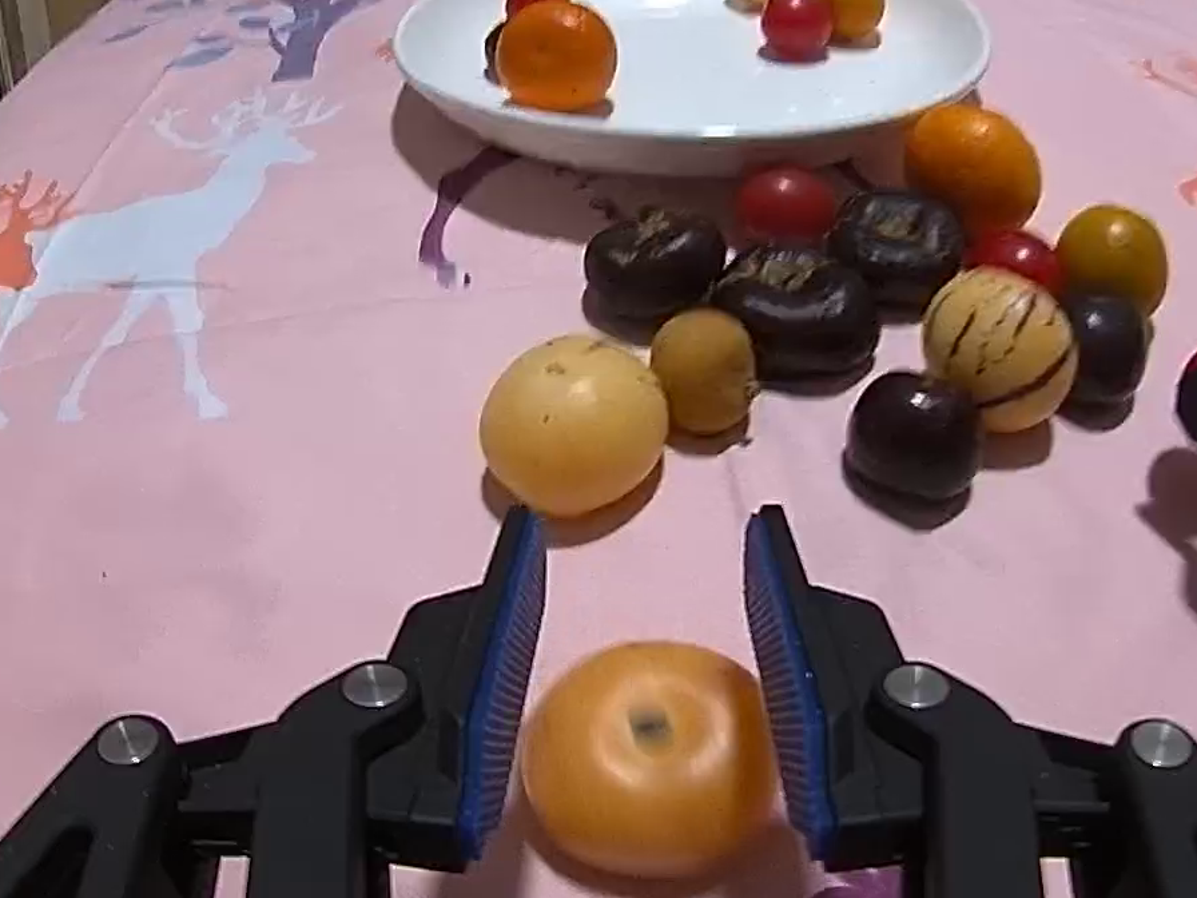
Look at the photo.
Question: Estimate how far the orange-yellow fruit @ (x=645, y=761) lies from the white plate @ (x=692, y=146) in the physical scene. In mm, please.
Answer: ~184 mm

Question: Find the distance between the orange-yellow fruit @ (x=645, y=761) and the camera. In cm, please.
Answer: Estimated at 11 cm.

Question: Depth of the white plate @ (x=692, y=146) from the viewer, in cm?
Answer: I'd estimate 25 cm.

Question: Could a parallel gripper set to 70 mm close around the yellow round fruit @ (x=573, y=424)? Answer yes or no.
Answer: Yes.

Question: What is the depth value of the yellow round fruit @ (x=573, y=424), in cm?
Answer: The depth is 17 cm.

